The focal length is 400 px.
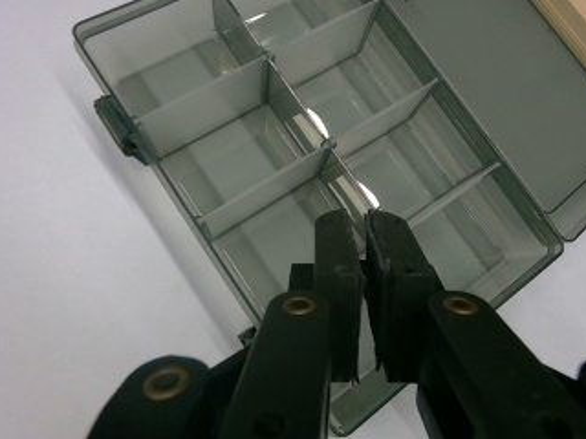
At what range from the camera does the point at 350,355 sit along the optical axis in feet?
0.256

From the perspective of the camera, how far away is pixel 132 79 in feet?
0.688

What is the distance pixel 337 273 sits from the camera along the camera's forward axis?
3.05 inches

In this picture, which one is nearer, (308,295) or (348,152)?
(308,295)

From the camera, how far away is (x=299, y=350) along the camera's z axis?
6.1 cm

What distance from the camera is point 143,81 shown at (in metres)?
0.210

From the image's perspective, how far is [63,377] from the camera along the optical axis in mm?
178

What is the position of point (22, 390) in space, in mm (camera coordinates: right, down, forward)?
(-114, 73, 176)

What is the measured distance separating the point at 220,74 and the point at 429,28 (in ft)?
0.414

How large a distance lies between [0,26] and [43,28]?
0.019 metres

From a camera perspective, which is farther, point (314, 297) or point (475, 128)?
point (475, 128)

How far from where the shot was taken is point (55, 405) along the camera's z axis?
0.176m

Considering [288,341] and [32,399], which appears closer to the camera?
[288,341]

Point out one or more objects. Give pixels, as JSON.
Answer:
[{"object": "box", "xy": [238, 183]}]

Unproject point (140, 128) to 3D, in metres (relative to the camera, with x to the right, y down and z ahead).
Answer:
(-0.060, -0.036, 0.162)

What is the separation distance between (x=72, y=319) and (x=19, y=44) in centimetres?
14.0

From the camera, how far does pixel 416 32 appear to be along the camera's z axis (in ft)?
0.754

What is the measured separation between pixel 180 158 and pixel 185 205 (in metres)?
0.053
